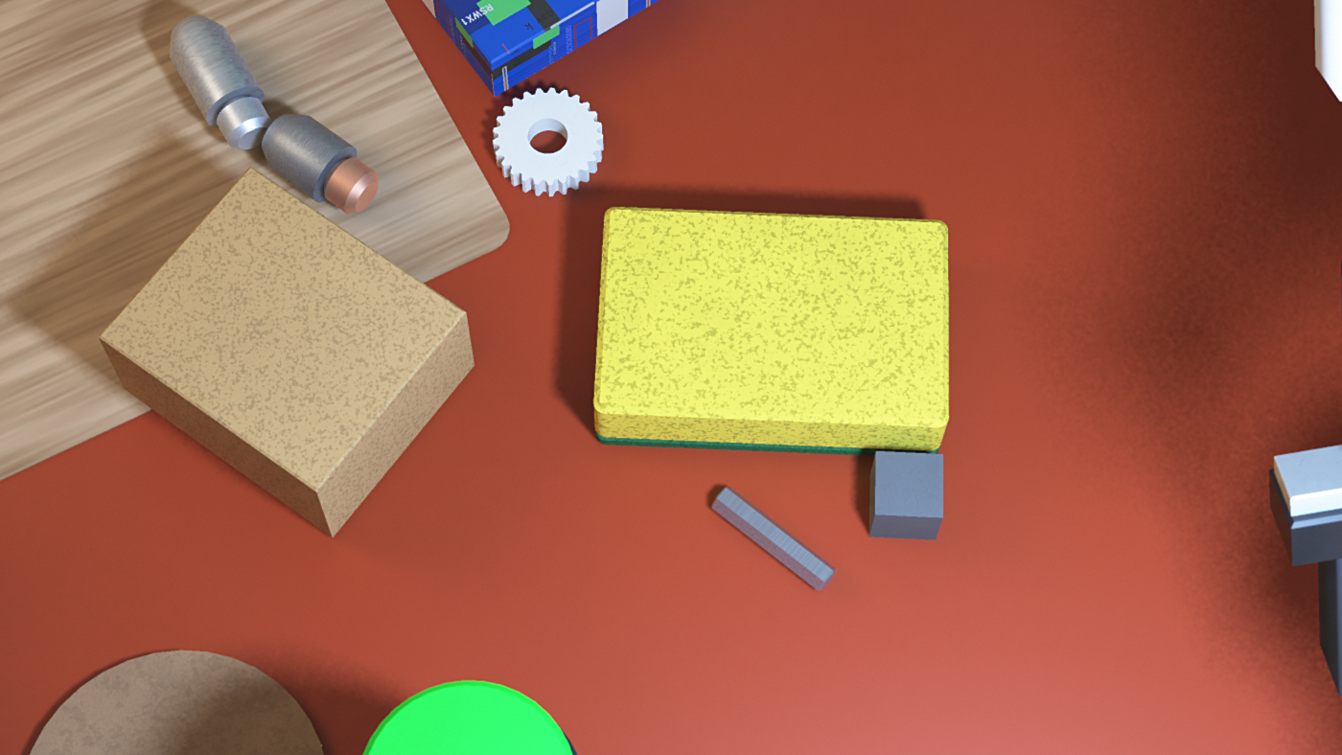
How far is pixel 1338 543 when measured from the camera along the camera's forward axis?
0.596m

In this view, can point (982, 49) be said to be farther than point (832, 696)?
Yes

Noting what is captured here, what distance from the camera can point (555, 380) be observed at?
0.831 m

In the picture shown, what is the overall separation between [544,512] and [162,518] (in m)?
0.125

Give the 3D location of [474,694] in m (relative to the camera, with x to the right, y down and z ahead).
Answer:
(-0.055, 0.088, 0.690)

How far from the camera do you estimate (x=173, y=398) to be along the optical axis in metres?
0.789

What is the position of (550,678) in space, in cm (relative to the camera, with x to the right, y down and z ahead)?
(-3.8, 9.6, 79.1)

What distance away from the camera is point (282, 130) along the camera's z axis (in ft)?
2.759

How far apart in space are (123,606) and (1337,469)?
1.303 feet

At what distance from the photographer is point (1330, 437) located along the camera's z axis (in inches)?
32.55

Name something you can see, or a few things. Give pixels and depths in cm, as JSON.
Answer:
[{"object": "plug", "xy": [319, 163], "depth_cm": 83.6}]

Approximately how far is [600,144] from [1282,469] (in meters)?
0.330

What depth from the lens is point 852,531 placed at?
0.812 metres

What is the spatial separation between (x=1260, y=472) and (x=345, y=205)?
0.319m

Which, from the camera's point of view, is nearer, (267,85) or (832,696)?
(832,696)

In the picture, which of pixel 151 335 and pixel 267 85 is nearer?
pixel 151 335

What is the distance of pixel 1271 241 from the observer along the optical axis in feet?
2.804

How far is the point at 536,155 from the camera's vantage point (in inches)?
33.64
